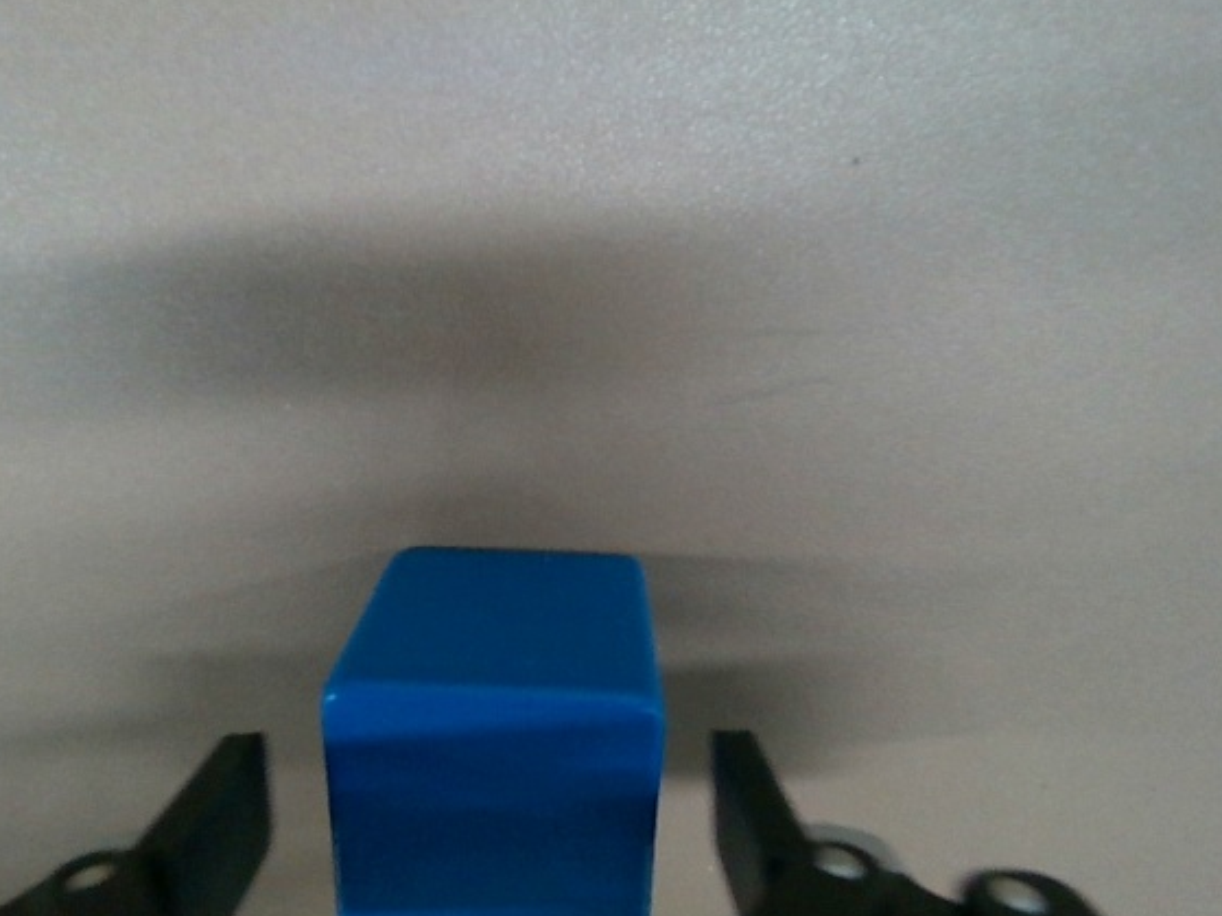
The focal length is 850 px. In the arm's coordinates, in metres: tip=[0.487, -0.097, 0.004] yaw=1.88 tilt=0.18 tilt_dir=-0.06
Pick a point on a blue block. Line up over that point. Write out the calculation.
Blue block: at (492, 724)
Spot straight below the gripper: (489, 752)
Gap right in the picture ≈ 0.005 m
Gap up in the picture ≈ 0.028 m
Picture right, in the arm's axes = (cos(yaw), sin(yaw)) = (cos(1.88), sin(1.88)) = (-0.304, 0.953)
Picture up, in the arm's axes = (-sin(yaw), cos(yaw)) = (-0.953, -0.304)
Move = gap right × picture right + gap up × picture up = 0.005 × (-0.304, 0.953) + 0.028 × (-0.953, -0.304) = (-0.028, -0.004) m
Goal = tip + move = (0.487, -0.097) + (-0.028, -0.004) = (0.459, -0.101) m
Distance to move = √((-0.028)² + (-0.004)²) = 0.028 m
Lined up to begin with (within 0.02 m)? 0.028 ≥ 0.02, so no
